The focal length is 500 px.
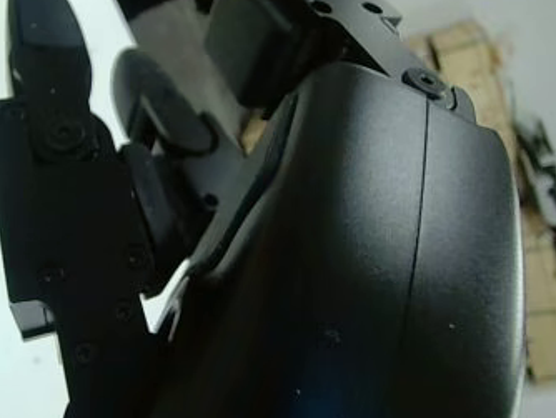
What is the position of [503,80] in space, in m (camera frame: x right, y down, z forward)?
(1.269, -0.746, 3.191)

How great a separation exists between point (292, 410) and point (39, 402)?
0.885ft

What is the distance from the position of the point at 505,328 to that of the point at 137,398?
4.6 centimetres

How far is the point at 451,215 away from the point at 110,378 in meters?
0.05

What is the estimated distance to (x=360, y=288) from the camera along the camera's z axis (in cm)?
6.2

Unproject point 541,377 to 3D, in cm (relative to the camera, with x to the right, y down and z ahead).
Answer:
(147.5, 95.6, 331.7)

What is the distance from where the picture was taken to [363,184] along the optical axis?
0.07m

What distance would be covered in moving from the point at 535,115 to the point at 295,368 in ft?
11.48

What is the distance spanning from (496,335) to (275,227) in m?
0.03

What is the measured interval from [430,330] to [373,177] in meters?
0.02

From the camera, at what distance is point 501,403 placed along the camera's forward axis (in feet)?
0.21

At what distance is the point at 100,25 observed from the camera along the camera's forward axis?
428 millimetres

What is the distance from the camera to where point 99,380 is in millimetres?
64

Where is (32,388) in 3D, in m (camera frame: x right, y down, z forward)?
(-0.138, 0.103, 0.268)

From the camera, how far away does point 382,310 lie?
0.06 m

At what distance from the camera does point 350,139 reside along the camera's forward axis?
70 mm

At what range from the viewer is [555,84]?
10.267ft

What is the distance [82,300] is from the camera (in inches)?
2.64
